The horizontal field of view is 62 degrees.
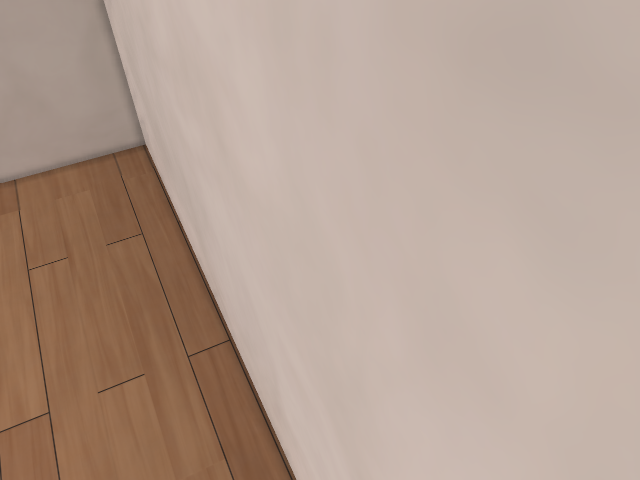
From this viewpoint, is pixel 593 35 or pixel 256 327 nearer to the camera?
pixel 593 35

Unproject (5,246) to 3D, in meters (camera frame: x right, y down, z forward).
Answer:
(-1.111, 0.023, 1.873)

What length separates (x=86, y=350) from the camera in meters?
1.579

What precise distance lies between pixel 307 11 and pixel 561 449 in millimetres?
313

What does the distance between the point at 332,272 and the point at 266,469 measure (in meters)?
1.002

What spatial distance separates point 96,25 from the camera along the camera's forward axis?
188.9 cm

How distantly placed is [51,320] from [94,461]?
0.508m

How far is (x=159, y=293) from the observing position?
1726 millimetres

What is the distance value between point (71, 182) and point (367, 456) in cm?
188.6

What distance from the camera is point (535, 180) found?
0.222 meters

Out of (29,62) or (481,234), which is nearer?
(481,234)

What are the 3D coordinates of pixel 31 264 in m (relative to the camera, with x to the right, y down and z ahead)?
(-0.987, 0.084, 1.815)

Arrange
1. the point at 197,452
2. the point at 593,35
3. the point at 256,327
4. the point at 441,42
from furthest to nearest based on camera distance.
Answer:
the point at 197,452, the point at 256,327, the point at 441,42, the point at 593,35

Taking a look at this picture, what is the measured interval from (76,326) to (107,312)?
0.097 meters

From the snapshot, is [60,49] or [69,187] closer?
[60,49]

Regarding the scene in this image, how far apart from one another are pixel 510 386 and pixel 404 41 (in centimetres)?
19.4

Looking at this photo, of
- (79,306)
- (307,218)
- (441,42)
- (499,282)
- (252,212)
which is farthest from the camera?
(79,306)

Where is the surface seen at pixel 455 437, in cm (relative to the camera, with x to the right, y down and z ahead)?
(9.7, 14.1, 37.9)

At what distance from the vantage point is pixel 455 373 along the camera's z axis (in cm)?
34.6

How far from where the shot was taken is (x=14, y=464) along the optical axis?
134.9cm

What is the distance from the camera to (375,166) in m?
0.353

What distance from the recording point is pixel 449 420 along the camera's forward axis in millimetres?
379

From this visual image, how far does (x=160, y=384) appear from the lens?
59.11 inches
